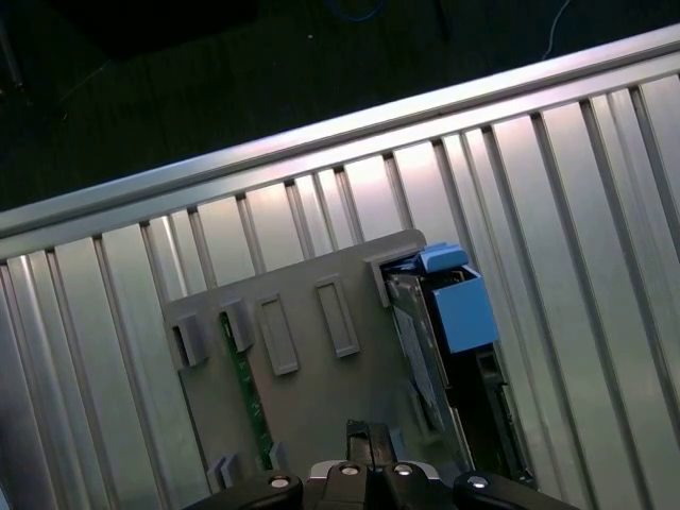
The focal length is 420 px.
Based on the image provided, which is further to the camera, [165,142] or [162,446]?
[165,142]

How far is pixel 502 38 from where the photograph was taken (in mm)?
1129

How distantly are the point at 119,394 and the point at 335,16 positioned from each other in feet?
3.71

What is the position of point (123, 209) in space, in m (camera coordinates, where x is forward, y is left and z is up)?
(0.329, 0.170, 0.040)

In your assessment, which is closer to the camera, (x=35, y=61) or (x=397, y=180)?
(x=397, y=180)

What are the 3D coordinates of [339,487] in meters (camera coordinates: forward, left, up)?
(0.100, 0.000, -0.054)

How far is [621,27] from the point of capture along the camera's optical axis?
112.6 cm

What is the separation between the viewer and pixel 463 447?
171mm

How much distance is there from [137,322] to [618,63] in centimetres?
42.7

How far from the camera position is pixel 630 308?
320mm

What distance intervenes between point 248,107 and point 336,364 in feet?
3.22

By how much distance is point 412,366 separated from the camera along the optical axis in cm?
27.8

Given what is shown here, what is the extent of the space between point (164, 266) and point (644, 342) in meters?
0.38

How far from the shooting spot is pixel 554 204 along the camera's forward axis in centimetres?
32.4

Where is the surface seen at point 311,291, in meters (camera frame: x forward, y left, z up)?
(0.315, 0.021, -0.024)

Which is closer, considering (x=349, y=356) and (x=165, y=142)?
(x=349, y=356)

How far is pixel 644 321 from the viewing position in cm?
32.1

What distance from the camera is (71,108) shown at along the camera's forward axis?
3.744 feet

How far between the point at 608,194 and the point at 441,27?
100.0 centimetres

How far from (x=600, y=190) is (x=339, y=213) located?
0.668 ft

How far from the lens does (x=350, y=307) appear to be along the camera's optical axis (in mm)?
315
